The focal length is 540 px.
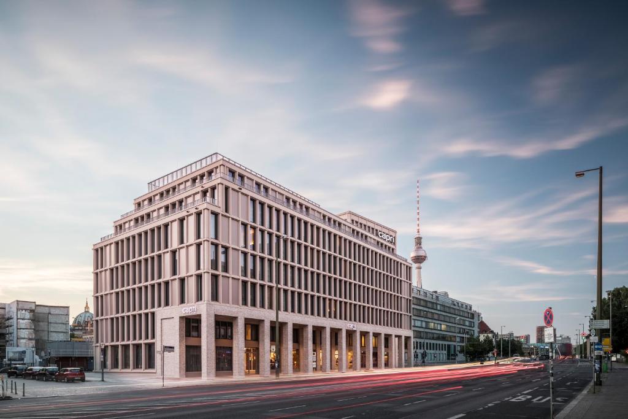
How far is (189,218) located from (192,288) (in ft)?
27.6

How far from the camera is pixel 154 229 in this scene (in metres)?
72.5

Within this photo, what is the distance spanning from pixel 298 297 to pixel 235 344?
16.0 metres

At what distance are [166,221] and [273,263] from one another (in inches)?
600

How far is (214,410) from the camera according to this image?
23.2 m

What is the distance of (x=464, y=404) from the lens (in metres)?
26.4

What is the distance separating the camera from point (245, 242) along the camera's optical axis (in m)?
68.8

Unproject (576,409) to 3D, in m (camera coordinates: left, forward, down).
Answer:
(-10.83, 22.27, 8.26)

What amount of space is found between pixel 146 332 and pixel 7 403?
144 feet

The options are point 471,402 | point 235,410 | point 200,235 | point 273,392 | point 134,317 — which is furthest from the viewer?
point 134,317

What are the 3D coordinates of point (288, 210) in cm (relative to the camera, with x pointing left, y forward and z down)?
(367, 7775, 18)

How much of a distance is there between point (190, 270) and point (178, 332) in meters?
7.33

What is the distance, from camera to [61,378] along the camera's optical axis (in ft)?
180

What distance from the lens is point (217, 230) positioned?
210ft

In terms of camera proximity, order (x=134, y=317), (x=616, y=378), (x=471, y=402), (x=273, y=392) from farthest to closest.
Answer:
(x=134, y=317), (x=616, y=378), (x=273, y=392), (x=471, y=402)

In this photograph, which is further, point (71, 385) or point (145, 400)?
point (71, 385)

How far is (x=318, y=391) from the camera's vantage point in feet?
113

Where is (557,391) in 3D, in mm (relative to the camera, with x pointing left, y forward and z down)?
(-15821, 34969, 11821)

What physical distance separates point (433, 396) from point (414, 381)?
16.7 metres

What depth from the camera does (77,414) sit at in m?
21.9

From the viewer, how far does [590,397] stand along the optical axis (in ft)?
92.3

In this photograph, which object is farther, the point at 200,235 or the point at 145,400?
the point at 200,235

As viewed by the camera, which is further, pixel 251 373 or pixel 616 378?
pixel 251 373
